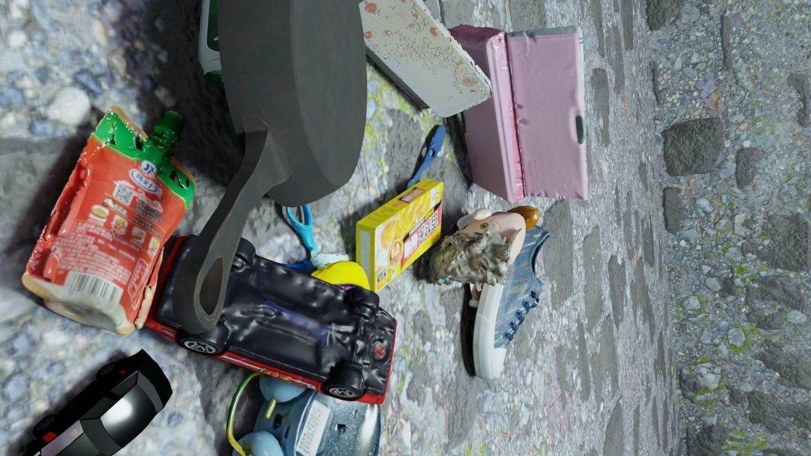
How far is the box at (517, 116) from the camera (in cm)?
72.9
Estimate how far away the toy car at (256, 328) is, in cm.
43.3
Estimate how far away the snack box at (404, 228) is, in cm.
63.4
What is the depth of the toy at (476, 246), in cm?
71.2
